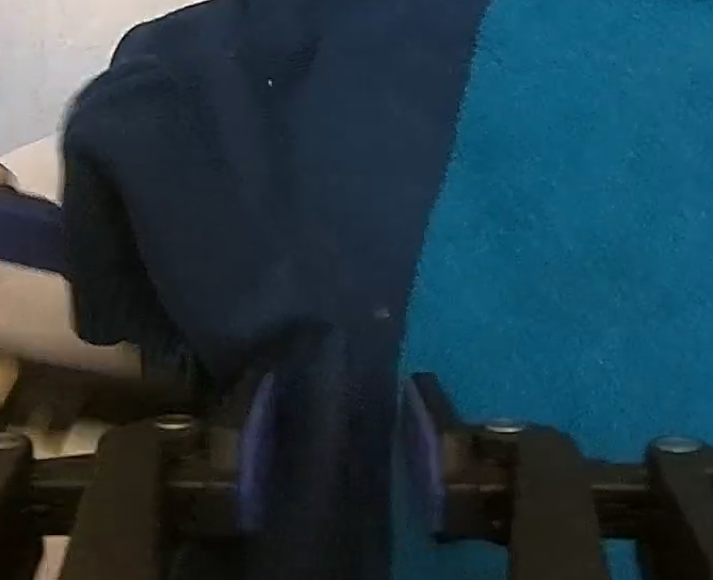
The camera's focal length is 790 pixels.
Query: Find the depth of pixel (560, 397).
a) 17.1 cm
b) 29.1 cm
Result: a
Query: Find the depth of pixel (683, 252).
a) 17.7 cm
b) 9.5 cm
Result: a
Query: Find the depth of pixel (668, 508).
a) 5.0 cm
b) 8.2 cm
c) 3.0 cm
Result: b
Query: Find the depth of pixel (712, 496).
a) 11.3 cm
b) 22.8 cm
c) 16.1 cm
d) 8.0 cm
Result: d
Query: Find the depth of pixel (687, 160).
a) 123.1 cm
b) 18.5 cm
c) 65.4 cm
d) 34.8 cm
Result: b
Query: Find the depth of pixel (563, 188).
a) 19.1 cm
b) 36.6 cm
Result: a
